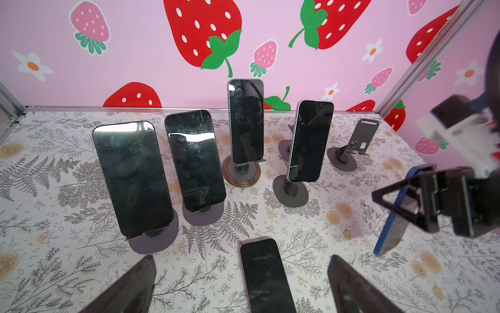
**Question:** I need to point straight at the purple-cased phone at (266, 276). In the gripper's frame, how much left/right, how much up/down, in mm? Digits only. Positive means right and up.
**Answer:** 42, -199

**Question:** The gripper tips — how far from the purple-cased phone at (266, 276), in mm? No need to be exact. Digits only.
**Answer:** 237

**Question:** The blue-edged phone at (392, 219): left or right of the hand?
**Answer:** right

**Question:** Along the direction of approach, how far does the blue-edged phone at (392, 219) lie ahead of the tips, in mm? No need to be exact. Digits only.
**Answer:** 130

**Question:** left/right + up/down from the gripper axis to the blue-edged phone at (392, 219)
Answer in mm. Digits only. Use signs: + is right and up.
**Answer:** 221, -94

